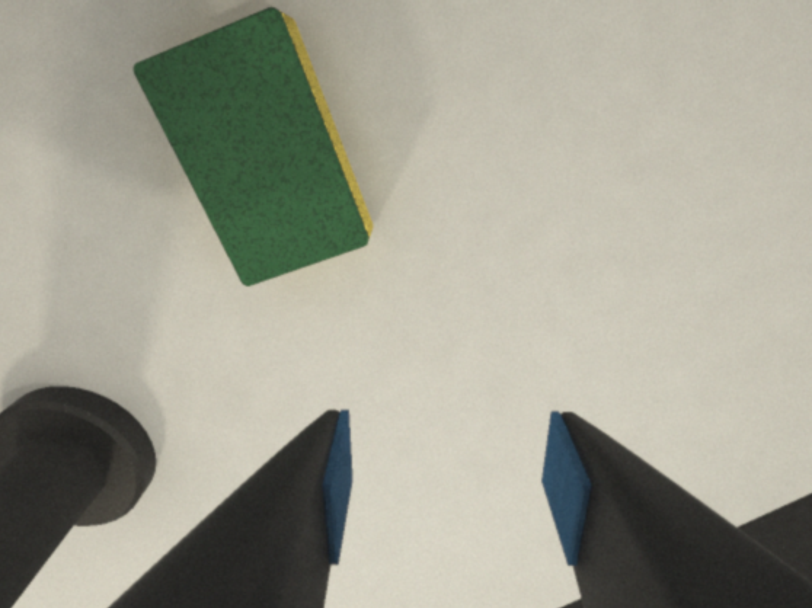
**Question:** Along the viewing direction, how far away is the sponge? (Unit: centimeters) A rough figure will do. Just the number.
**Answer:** 22

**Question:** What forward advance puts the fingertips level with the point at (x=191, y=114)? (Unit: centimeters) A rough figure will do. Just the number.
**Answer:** 16

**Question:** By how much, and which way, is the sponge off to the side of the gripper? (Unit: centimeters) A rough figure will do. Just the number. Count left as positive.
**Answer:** 7

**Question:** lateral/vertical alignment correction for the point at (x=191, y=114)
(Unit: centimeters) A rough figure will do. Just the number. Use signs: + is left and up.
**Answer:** (10, 5)

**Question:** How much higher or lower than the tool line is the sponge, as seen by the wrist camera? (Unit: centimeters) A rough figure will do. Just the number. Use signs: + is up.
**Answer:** 4

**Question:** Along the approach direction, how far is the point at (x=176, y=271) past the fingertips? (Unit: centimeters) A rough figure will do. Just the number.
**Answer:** 19

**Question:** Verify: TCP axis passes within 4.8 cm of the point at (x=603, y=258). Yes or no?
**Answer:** no

